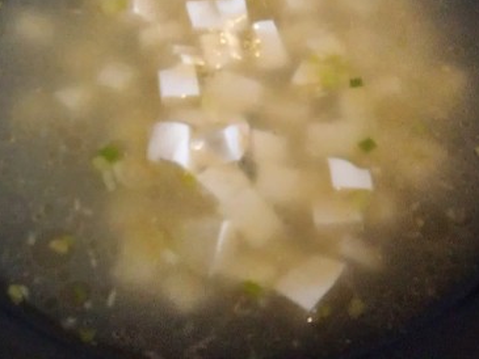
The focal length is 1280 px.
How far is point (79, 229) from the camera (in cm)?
48.2
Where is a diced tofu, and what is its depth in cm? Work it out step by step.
Pixel: (310, 281)
Edge pixels: (284, 295), (343, 264)
Size in the image = sqrt((343 - 284)^2 + (295 - 264)^2) = 67 px
True size: about 2.5 cm
Depth = focal length * true size / size in the image = 1280 * 2.5 / 67 = 47.8 cm
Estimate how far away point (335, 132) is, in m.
0.507
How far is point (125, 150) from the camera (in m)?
0.501
